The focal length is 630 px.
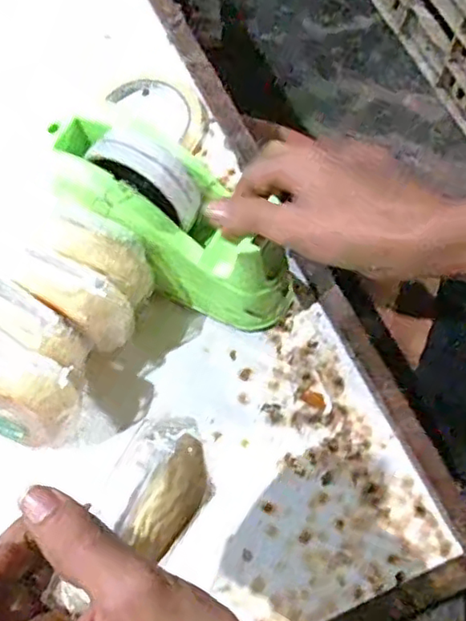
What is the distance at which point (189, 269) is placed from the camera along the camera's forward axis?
443 mm

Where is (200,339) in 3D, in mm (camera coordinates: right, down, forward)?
(-26, 23, 490)

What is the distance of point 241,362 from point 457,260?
0.180 metres

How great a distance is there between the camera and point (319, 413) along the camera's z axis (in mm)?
473

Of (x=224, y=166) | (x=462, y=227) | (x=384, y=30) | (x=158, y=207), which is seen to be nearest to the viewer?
(x=462, y=227)

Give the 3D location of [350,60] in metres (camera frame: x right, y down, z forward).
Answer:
(0.166, -0.355, 0.948)

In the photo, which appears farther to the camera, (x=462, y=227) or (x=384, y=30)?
(x=384, y=30)

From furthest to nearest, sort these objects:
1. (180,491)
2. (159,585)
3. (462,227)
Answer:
1. (462,227)
2. (180,491)
3. (159,585)

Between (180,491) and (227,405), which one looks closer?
(180,491)

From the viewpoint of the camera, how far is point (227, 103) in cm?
56.3

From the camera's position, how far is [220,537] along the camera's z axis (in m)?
0.430

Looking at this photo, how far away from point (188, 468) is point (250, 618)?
219mm

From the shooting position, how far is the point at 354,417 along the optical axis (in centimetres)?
47.4

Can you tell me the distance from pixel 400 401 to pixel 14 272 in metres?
0.290

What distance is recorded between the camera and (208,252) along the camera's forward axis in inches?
17.37

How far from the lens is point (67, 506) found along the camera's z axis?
0.225 meters

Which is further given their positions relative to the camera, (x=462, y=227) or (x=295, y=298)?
(x=295, y=298)

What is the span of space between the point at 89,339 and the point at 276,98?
0.671 m

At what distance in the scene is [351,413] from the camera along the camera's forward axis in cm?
47.6

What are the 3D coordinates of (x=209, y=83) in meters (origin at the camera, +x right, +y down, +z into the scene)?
(-0.022, -0.199, 0.573)

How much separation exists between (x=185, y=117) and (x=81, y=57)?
124mm

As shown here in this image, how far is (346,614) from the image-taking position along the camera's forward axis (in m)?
0.420

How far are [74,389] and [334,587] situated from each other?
0.736 ft
